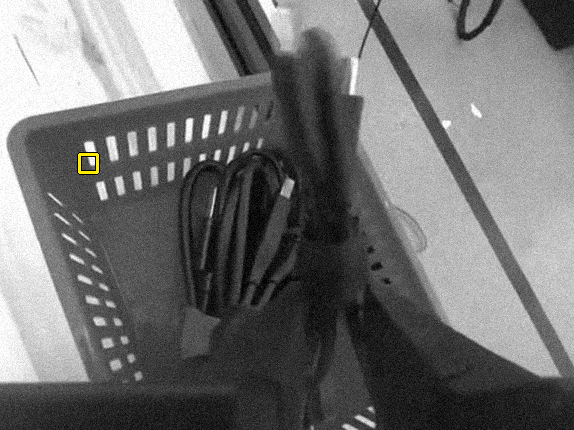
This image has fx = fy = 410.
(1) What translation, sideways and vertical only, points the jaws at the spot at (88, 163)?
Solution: left by 83 millimetres and up by 27 millimetres
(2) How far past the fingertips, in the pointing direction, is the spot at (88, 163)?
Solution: 43 millimetres
